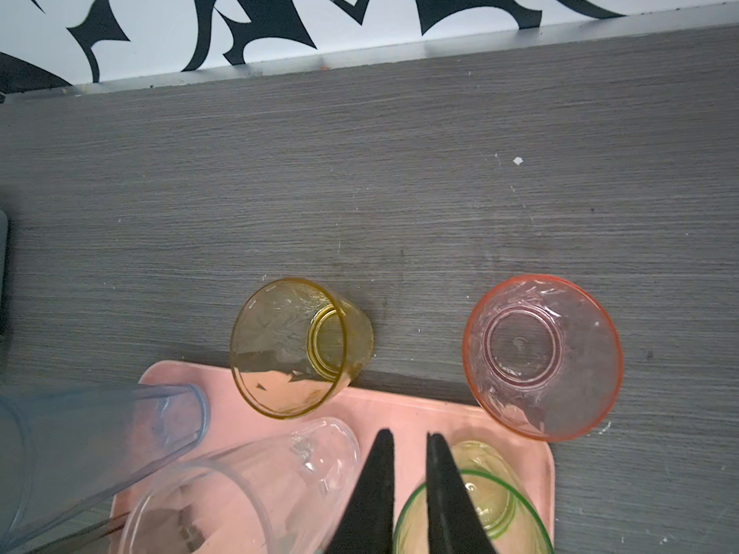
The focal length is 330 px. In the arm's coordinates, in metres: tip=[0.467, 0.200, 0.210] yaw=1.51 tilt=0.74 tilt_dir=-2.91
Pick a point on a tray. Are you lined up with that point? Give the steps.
Tray: pixel (370, 410)
Spot straight below the gripper: (468, 378)
Offset right in the picture ~ -0.083 m
Offset up in the picture ~ -0.025 m
Picture right, in the arm's axes = (cos(yaw), sin(yaw)) = (cos(1.51), sin(1.51)) = (0.061, 0.998)
Picture up, in the arm's axes = (-sin(yaw), cos(yaw)) = (-0.998, 0.061)
Move = offset right * picture right + offset up * picture up = -0.083 * (0.061, 0.998) + (-0.025) * (-0.998, 0.061) = (0.020, -0.084) m
Target = tip + move = (0.467, 0.200) + (0.020, -0.084) = (0.487, 0.116) m
Length of the move = sqrt(0.020**2 + (-0.084)**2) = 0.086 m
Lined up (within 0.02 m)? 0.086 >= 0.02, so no
